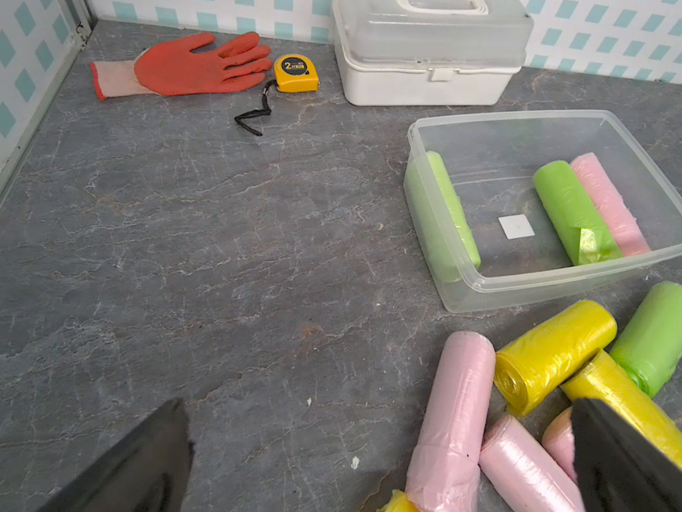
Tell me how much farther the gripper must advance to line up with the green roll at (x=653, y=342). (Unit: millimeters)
about 224 millimeters
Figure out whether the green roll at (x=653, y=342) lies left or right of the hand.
right
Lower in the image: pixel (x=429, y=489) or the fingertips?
pixel (x=429, y=489)
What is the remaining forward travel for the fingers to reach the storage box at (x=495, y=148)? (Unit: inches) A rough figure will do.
about 16 inches
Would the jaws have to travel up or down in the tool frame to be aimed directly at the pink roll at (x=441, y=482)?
down
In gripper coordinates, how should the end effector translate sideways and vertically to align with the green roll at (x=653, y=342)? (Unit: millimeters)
right by 277 millimeters and down by 200 millimeters
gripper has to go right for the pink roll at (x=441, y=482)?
yes
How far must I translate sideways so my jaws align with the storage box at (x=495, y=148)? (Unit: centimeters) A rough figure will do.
right by 15 centimeters
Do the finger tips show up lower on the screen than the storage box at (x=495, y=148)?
yes
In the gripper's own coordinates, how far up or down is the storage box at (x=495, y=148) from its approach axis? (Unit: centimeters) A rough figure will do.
down by 7 centimeters
